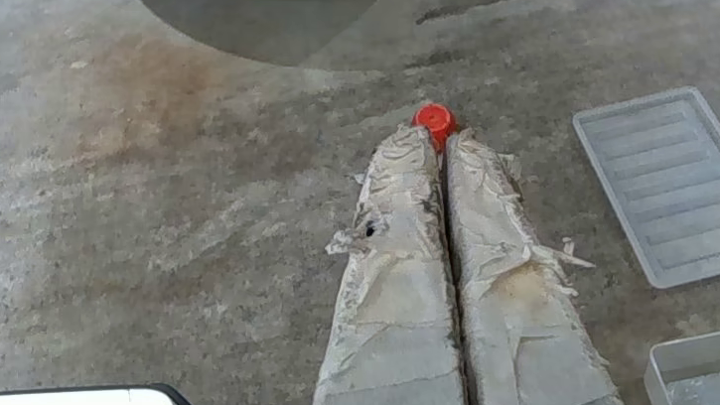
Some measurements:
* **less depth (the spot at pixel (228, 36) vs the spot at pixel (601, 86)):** the spot at pixel (601, 86)
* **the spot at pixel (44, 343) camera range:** 32.2in
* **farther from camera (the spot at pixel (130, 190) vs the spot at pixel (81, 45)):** the spot at pixel (81, 45)
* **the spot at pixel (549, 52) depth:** 37.3in
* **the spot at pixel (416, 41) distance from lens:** 39.3in
